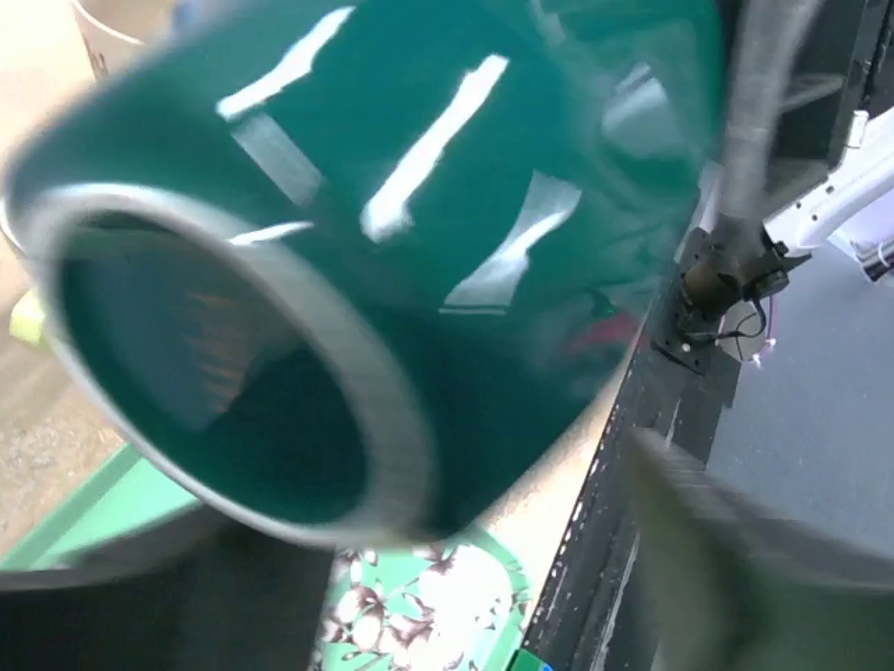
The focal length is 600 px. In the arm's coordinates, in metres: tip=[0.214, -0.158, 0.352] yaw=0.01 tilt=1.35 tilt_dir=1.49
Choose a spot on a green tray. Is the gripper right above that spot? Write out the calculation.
Green tray: at (428, 604)
Going straight down, the gripper lands at: (333, 584)
Gap right in the image ≈ 0.071 m
Gap up in the image ≈ -0.011 m
Image right, in the arm's axes = (cos(yaw), sin(yaw)) = (cos(0.01), sin(0.01)) = (1.000, 0.010)
Image up, in the arm's axes = (-sin(yaw), cos(yaw)) = (-0.010, 1.000)
Move = gap right * image right + gap up * image up = 0.071 * (1.000, 0.010) + (-0.011) * (-0.010, 1.000) = (0.071, -0.010) m
New position = tip + move = (0.214, -0.158) + (0.071, -0.010) = (0.285, -0.168) m
Length of the move = sqrt(0.071^2 + (-0.010)^2) = 0.072 m
Lined up (within 0.02 m)? 0.072 >= 0.02, so no
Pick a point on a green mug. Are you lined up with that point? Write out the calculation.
Green mug: at (349, 213)
Going straight down, the gripper lands at: (333, 584)
Gap right in the image ≈ -0.044 m, after correcting for the viewing angle (in raw pixels, the point is right of the landing spot)
Gap up in the image ≈ -0.009 m, after correcting for the viewing angle (in raw pixels, the point is above the landing spot)
Image right, in the arm's axes = (cos(yaw), sin(yaw)) = (cos(0.01), sin(0.01)) = (1.000, 0.010)
Image up, in the arm's axes = (-sin(yaw), cos(yaw)) = (-0.010, 1.000)
Move = gap right * image right + gap up * image up = -0.044 * (1.000, 0.010) + (-0.009) * (-0.010, 1.000) = (-0.044, -0.009) m
New position = tip + move = (0.214, -0.158) + (-0.044, -0.009) = (0.170, -0.167) m
Length of the move = sqrt((-0.044)^2 + (-0.009)^2) = 0.045 m
Lined up (within 0.02 m)? 0.045 >= 0.02, so no
